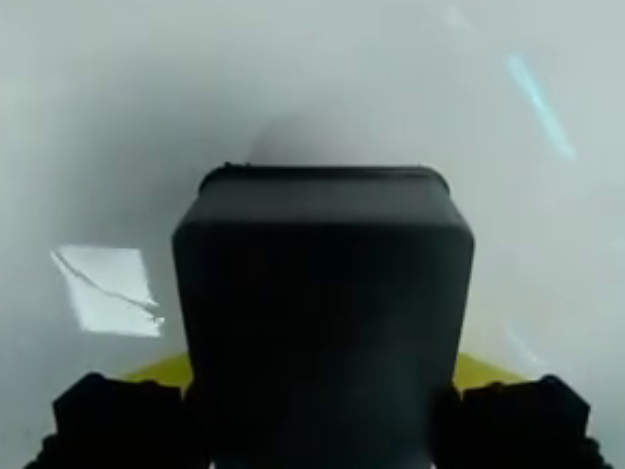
### Ranking point (269,139) and point (72,320) by distance from the camera, which comes out farther?
point (72,320)

### The eraser located at (323,355) is how far from the camera? Give it in cm.
8

### How far back from the lens is point (401,431)? Give it in cm.
9

### What depth would a depth sensor at the camera report for point (342,452)? Give it in cm.
9

### Give me the range from the camera to point (422,27). Give it in cm.
8

### From where this photo was taken, how far away is point (370,424)? Give it in cm.
9

### How far away from the viewer does point (48,98) sit? Give it in cm.
10

### Estimate the real-world distance between the eraser located at (323,355) and point (342,452). Give it in cm.
3

